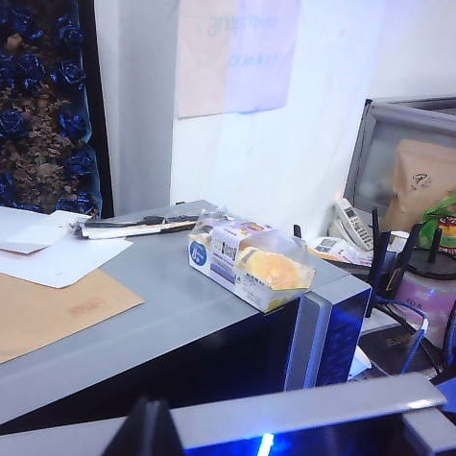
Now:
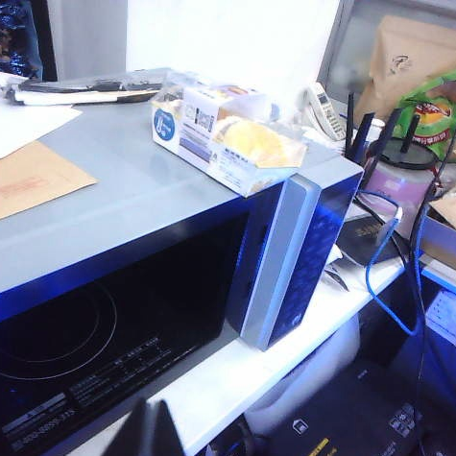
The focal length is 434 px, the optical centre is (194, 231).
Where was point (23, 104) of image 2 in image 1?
[88, 238]
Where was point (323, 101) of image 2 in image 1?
[350, 215]
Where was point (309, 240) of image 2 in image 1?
[328, 350]
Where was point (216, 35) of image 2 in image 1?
[247, 167]
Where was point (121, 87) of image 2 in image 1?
[164, 221]
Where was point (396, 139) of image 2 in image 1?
[423, 250]
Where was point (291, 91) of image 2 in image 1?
[318, 208]
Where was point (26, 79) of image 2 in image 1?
[90, 217]
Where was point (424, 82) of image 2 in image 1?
[445, 197]
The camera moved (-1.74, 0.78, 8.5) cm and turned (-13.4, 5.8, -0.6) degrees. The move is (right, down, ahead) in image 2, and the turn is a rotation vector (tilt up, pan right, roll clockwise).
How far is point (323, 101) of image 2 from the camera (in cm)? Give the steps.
Same point in image 1: (350, 215)
Lens distortion: small
Without the rotation = (350, 215) rotated by (13.4, -5.8, 0.6) degrees = (307, 114)
Shift in x = 307 − 323 = -16 px
Pixels from centre = 307 − 194 = 113 px
Depth = (focal length × move right − pixels from centre × move ahead) ÷ shift = (434 × (-1.74) − 113 × 8.5) ÷ (-16) = (-755.16 − 960.5) ÷ (-16) = -1715.66 ÷ (-16) = 107.2 cm
